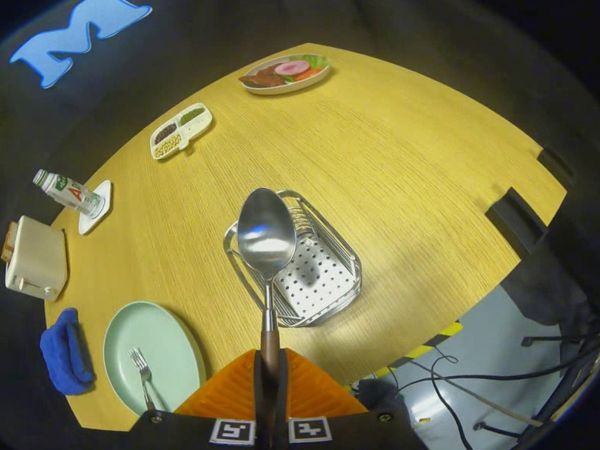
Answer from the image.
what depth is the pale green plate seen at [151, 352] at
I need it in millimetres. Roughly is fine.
The depth is 244 mm.

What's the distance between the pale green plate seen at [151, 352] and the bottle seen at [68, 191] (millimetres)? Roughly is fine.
About 437 mm, straight-line.

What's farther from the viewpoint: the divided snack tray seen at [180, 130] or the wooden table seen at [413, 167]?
That would be the divided snack tray.

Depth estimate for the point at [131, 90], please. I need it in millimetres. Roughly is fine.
482 mm, roughly.

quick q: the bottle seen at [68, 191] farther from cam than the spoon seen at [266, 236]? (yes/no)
Yes.

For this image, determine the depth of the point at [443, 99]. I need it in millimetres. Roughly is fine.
About 331 mm from the camera.

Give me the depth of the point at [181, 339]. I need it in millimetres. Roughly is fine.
Maybe 236 mm.

